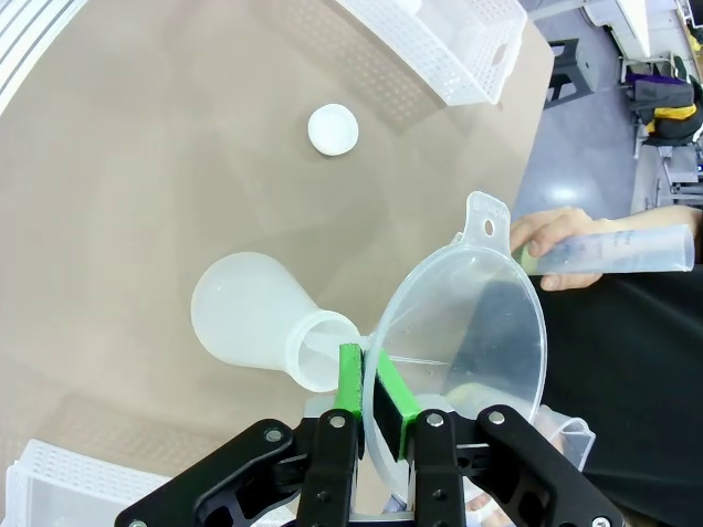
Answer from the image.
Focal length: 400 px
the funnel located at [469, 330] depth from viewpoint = 7.8 inches
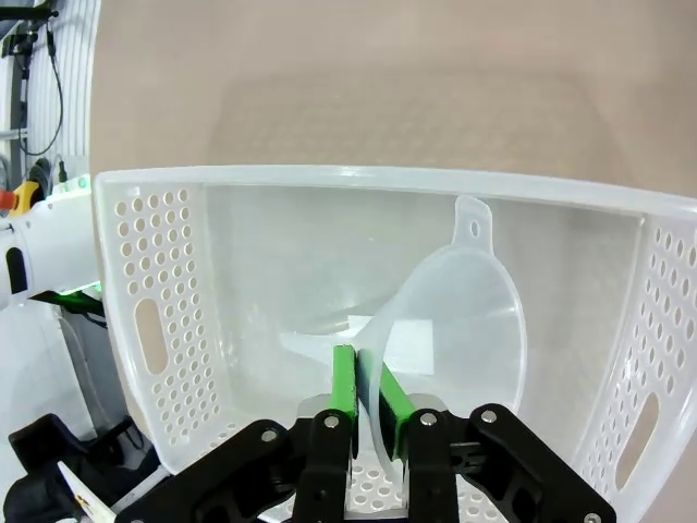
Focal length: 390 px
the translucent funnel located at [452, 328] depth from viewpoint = 8.2 inches
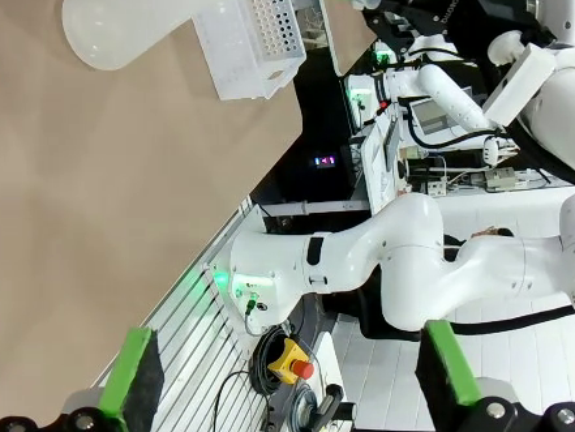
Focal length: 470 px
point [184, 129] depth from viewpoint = 22.2 inches
